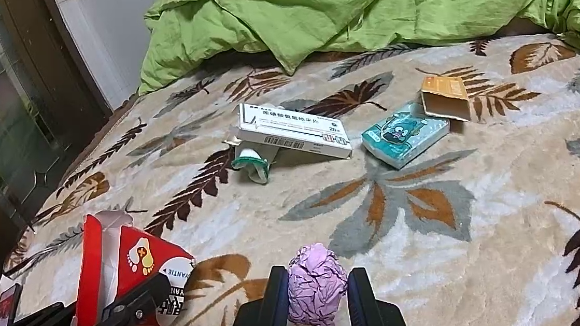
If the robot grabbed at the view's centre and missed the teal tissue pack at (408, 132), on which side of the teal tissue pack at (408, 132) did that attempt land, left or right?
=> Left
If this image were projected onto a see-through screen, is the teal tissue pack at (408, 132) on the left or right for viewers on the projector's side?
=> Right
